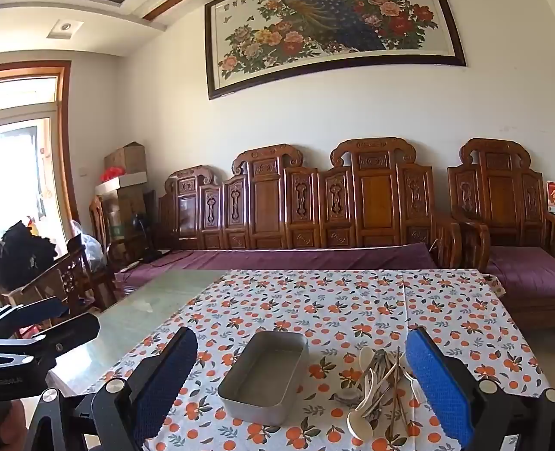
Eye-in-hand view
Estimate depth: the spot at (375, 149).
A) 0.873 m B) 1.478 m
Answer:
B)
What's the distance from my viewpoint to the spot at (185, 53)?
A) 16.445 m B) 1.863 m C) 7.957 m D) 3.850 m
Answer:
B)
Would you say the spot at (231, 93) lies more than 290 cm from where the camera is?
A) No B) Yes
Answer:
A)
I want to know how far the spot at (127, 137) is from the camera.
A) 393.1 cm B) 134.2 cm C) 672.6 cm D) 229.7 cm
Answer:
D)
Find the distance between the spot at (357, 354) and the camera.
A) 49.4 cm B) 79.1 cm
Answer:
A)
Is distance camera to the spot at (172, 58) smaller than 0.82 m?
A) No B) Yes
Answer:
A)
